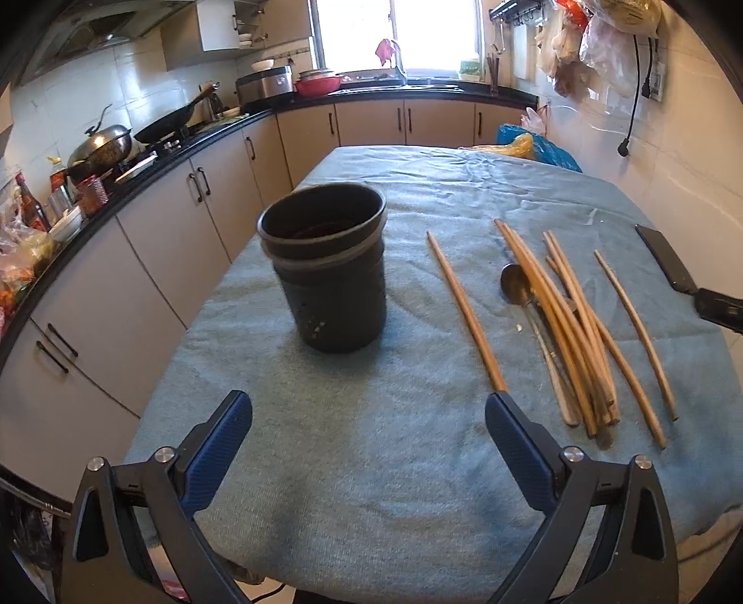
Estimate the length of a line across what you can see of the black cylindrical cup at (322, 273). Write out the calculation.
Real size ≈ 12.3 cm
Edge pixels: (322, 185), (322, 351)
Size in pixels = 351 − 185 = 166 px
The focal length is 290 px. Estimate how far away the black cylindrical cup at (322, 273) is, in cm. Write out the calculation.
Depth = focal length × real size / size in pixels = 290 × 12.3 / 166 = 21.5 cm
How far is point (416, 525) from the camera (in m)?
0.12
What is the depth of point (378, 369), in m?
0.20
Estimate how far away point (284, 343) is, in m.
0.22
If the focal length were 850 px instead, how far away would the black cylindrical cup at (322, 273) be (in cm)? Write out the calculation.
Depth = focal length × real size / size in pixels = 850 × 12.3 / 166 = 63.0 cm
